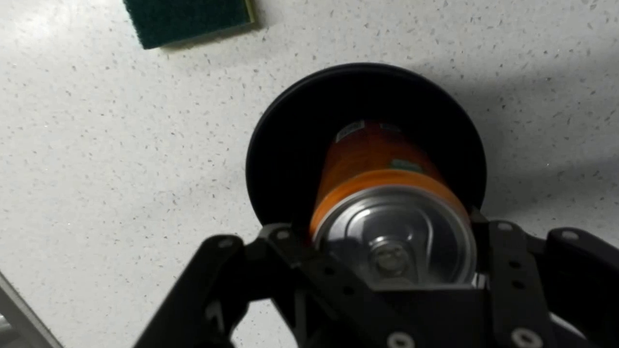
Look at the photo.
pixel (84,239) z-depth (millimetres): 307
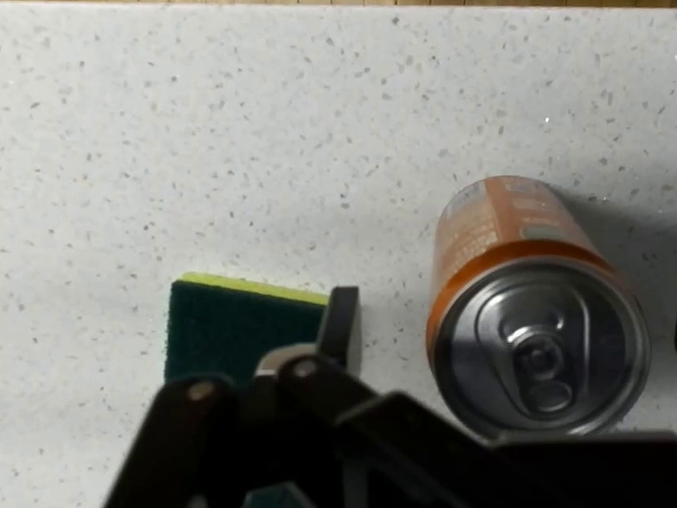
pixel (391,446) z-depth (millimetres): 87
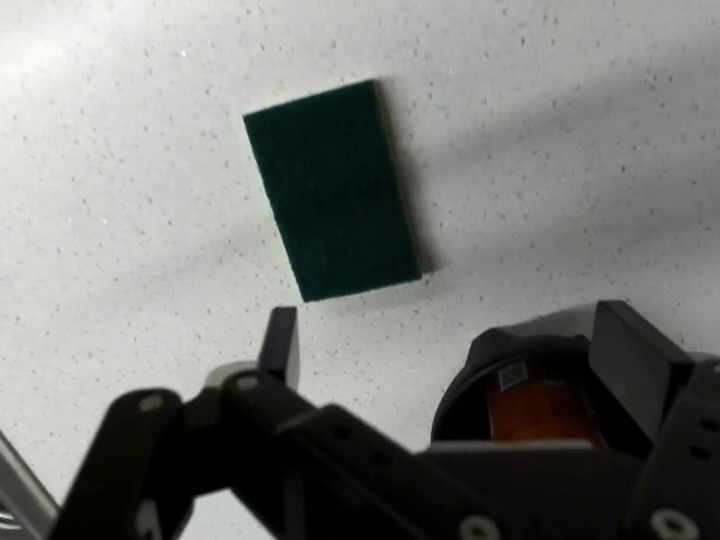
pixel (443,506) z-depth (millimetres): 74
